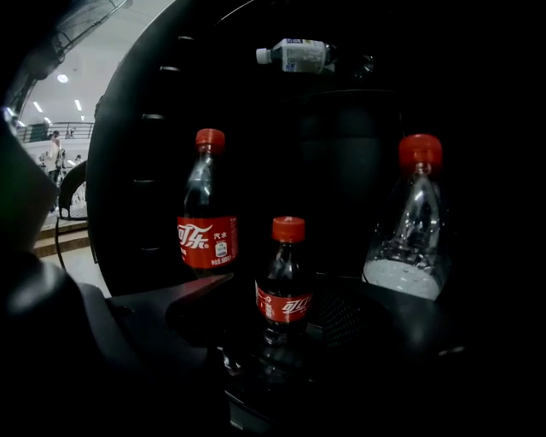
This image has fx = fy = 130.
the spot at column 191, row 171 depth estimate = 0.104 m
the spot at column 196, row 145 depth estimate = 0.104 m
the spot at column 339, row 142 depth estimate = 0.228 m
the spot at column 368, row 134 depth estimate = 0.196 m
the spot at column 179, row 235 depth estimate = 0.103 m
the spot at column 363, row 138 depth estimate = 0.204 m
